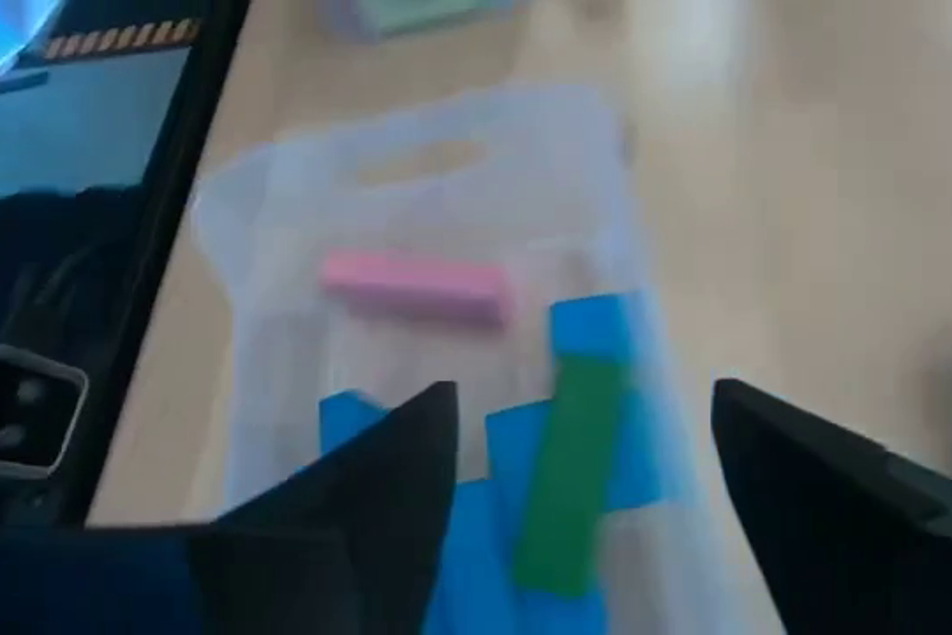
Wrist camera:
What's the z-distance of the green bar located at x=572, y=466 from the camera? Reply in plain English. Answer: It's about 17.8 centimetres away.
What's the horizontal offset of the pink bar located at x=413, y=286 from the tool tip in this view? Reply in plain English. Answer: My estimate is 5.5 centimetres left.
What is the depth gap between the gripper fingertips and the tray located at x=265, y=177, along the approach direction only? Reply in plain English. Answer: 20.6 centimetres in the pointing direction.
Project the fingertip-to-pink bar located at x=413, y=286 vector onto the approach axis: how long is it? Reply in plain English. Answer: That'd be 11.3 centimetres.
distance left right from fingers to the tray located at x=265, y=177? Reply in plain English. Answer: That's 14.8 centimetres left.
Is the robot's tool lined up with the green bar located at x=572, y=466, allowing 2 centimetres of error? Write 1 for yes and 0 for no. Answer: 0
